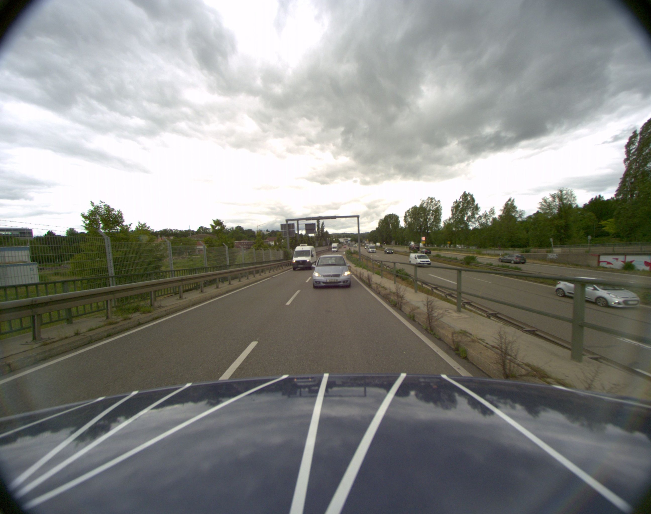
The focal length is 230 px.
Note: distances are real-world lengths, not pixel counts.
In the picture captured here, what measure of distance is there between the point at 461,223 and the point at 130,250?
288ft

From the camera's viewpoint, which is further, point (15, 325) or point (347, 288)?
point (347, 288)

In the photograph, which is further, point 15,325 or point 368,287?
point 368,287

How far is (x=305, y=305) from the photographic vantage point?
772 centimetres

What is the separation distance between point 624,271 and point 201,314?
4165cm

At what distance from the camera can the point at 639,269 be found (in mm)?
25286

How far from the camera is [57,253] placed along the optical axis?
206 inches

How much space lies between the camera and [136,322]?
5.79m

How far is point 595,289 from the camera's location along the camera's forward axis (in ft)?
48.7

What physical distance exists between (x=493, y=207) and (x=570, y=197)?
2422 centimetres

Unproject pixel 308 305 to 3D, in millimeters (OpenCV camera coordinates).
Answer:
(-623, 1545, 7787)

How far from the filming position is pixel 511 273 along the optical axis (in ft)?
81.1

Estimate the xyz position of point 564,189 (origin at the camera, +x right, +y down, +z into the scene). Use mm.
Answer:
(48298, -14163, 46418)

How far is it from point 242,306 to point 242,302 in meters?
0.68

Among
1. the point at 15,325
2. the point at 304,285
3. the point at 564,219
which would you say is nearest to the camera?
the point at 15,325

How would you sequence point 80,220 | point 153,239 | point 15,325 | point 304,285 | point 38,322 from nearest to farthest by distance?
point 15,325, point 38,322, point 80,220, point 153,239, point 304,285

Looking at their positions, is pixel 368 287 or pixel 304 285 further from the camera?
pixel 304 285

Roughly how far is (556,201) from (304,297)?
63.6 metres

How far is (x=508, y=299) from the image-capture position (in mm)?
15952

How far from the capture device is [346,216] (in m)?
35.4

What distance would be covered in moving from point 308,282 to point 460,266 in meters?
28.0

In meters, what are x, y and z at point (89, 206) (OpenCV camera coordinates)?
(-8.39, -1.87, 8.08)

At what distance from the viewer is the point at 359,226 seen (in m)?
35.3
